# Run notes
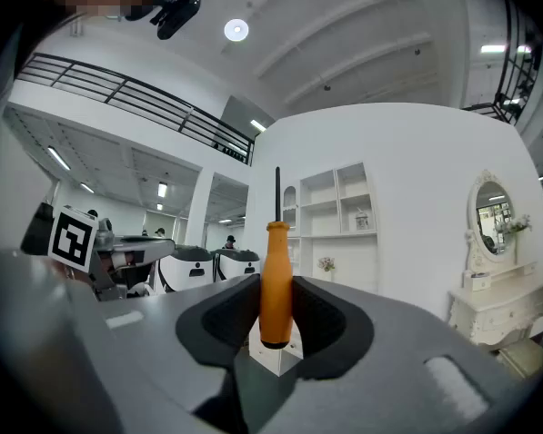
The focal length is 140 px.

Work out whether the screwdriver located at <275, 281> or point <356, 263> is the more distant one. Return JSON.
{"value": "point <356, 263>"}

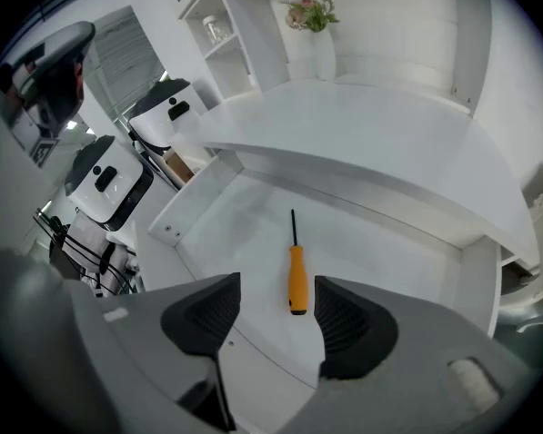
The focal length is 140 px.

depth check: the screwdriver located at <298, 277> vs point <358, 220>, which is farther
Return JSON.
{"value": "point <358, 220>"}

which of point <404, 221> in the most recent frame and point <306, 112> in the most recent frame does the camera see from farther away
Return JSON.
{"value": "point <306, 112> in the most recent frame"}

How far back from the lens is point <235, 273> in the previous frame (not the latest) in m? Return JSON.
{"value_m": 1.48}

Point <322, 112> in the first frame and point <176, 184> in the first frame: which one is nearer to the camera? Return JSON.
{"value": "point <322, 112> in the first frame"}

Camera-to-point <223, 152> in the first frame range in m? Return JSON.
{"value_m": 2.49}

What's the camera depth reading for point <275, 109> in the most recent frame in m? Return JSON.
{"value_m": 0.25}

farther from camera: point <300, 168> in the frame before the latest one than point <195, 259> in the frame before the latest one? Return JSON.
{"value": true}

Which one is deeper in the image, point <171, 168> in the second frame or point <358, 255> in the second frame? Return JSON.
{"value": "point <171, 168> in the second frame"}

